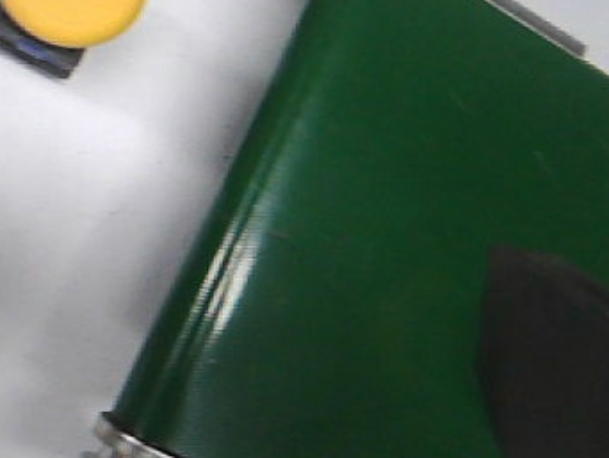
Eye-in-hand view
[request] Say how much deeper the surface at <43, 157> sits than the surface at <52, 38>.
[reply] Roughly 7.0 cm
[request] How far away from the viewer does the surface at <111, 191> sit?
[reply] Roughly 28.2 cm
[request] Give the depth of the surface at <120, 104> relative to the camera.
[reply] Roughly 28.1 cm
[request] Distance of the surface at <202, 143> from camera < 20 cm? Yes or no?
[reply] No
[request] How far back from the lens is the surface at <31, 225>?
[reply] Roughly 27.4 cm
[request] The surface at <95, 239> is how far from the camera?
[reply] Roughly 28.2 cm
